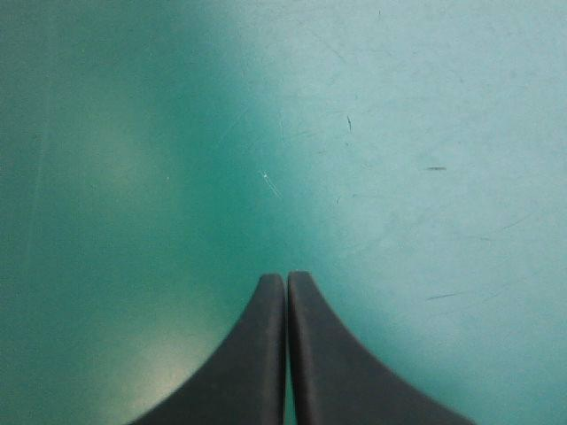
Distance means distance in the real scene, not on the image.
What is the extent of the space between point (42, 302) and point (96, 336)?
0.113 feet

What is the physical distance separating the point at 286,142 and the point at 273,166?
15 millimetres

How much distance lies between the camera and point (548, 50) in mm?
218

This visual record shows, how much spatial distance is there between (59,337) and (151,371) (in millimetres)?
50

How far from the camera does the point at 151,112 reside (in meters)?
0.24

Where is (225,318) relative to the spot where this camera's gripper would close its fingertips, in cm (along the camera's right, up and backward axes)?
(-2.7, -2.8, -8.5)

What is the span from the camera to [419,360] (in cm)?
18.8

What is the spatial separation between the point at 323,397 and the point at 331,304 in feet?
0.45

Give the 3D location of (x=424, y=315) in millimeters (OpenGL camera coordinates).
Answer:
(63, -55, -192)

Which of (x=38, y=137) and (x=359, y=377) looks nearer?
(x=359, y=377)

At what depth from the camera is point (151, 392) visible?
0.660 feet

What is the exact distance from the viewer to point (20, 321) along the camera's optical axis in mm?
220

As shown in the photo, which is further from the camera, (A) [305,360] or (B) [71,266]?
(B) [71,266]

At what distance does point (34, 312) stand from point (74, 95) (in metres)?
0.12

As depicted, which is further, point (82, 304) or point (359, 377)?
point (82, 304)

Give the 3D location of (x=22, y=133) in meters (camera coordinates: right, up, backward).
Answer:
(-0.146, 0.033, -0.251)

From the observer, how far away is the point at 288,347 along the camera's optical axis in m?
0.10

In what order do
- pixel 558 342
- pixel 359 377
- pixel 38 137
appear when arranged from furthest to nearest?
1. pixel 38 137
2. pixel 558 342
3. pixel 359 377

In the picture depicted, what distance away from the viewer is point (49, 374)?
210 millimetres

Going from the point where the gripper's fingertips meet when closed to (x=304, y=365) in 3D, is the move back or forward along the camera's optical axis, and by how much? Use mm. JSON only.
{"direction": "back", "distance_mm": 45}

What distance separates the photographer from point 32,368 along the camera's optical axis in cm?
21.2

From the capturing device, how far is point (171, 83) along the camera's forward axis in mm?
247

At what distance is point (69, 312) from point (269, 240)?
0.344 feet

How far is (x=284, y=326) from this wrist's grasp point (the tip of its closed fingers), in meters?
0.02

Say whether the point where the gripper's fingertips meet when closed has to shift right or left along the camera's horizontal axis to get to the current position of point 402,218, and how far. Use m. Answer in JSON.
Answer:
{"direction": "right", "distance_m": 0.056}

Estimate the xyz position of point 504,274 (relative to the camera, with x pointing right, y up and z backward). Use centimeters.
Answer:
(9.7, -3.7, -19.2)

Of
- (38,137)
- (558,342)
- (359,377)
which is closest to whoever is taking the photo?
(359,377)
